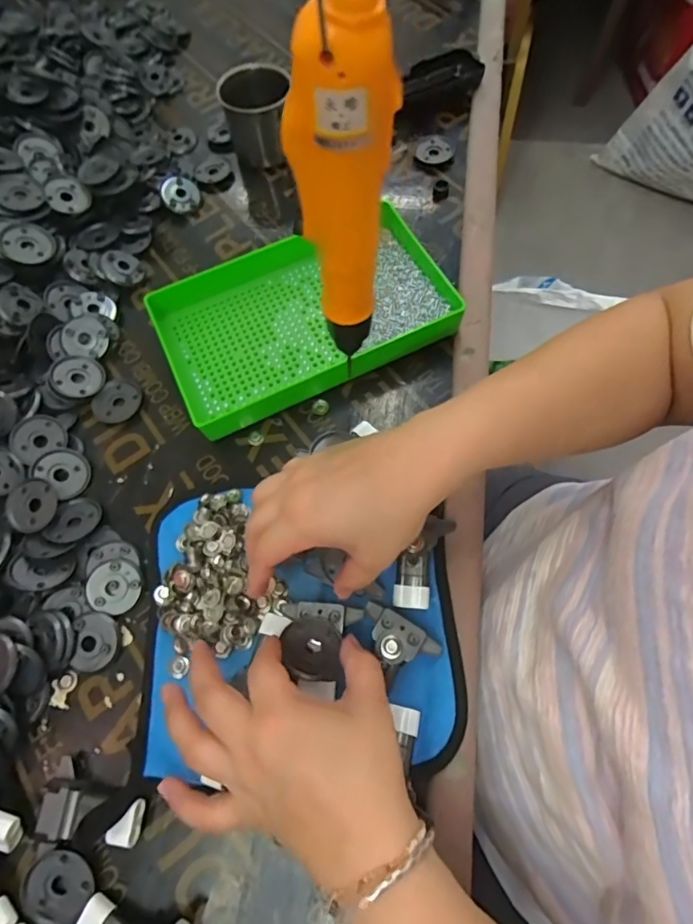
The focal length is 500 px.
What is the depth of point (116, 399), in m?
0.440
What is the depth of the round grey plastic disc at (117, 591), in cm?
37.4
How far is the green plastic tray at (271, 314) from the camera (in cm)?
44.6
